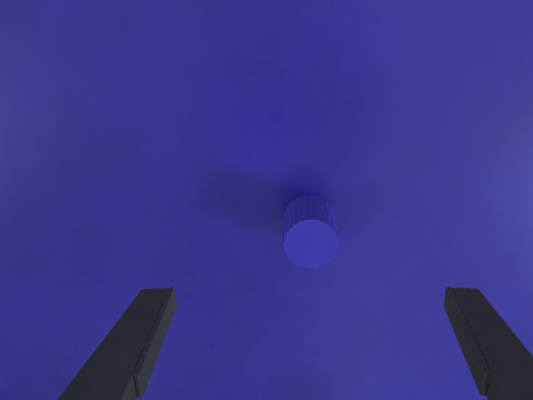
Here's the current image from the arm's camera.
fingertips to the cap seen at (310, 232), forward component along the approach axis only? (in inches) Approximately 2.9 in.
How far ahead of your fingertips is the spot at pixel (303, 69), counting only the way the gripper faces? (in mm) Approximately 101 mm.
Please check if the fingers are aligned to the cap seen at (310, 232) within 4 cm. Yep.
